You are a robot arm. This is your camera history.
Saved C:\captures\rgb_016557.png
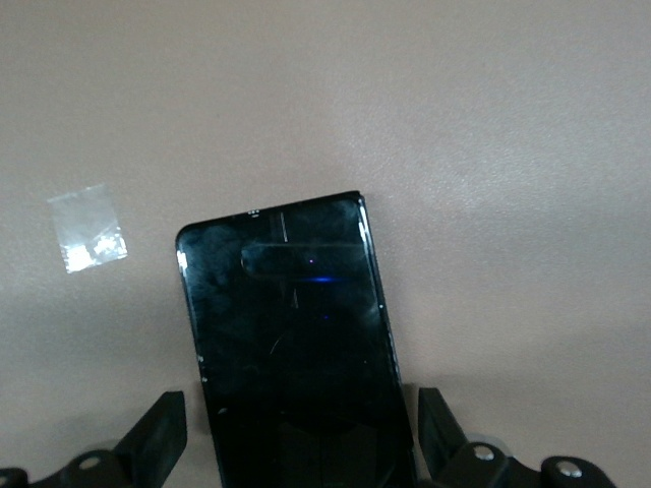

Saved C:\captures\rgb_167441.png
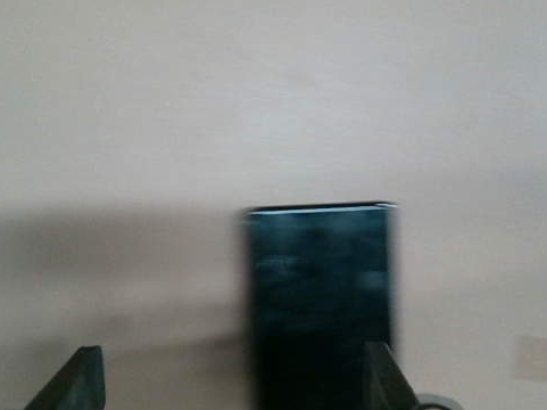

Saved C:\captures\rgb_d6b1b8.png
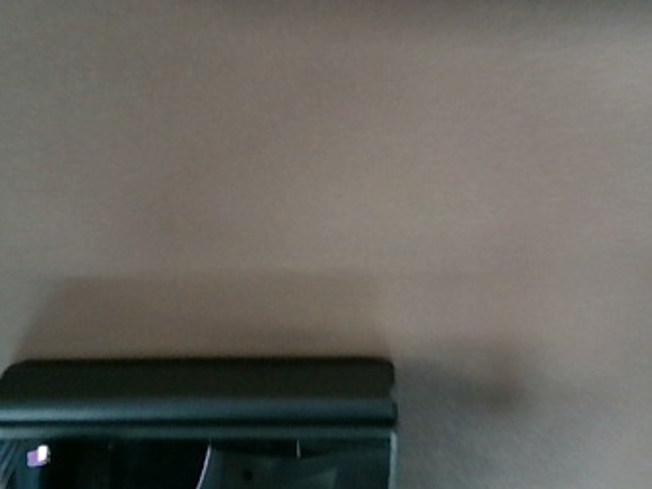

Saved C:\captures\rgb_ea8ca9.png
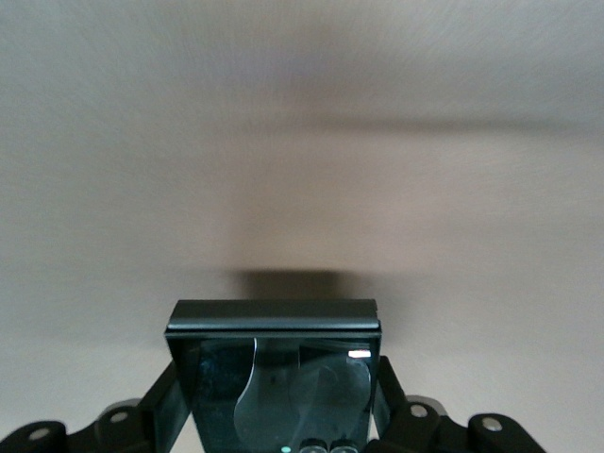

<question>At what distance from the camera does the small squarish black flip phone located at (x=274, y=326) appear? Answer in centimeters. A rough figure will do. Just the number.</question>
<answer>12</answer>
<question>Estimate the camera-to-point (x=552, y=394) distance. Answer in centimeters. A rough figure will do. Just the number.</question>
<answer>18</answer>
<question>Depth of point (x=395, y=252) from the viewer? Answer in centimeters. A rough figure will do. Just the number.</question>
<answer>14</answer>
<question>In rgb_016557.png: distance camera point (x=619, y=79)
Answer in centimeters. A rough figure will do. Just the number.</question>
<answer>16</answer>
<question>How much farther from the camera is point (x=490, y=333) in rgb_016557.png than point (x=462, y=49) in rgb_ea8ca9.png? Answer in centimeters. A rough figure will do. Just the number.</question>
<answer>5</answer>
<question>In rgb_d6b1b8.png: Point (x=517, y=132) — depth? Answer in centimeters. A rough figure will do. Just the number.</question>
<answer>12</answer>
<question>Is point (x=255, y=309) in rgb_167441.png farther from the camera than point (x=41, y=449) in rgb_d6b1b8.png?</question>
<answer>yes</answer>
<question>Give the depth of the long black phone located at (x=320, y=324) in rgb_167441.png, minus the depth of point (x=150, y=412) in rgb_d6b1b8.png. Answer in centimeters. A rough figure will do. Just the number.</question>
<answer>8</answer>
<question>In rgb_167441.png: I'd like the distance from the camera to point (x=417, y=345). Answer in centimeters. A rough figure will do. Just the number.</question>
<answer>23</answer>
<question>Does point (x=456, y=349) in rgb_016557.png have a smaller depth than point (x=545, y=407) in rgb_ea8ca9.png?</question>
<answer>yes</answer>
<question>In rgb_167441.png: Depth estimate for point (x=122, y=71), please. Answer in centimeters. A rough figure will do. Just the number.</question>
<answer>19</answer>
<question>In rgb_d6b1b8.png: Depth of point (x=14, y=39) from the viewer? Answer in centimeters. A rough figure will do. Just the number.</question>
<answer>11</answer>
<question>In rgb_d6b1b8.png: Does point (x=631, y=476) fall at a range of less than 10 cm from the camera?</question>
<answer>no</answer>
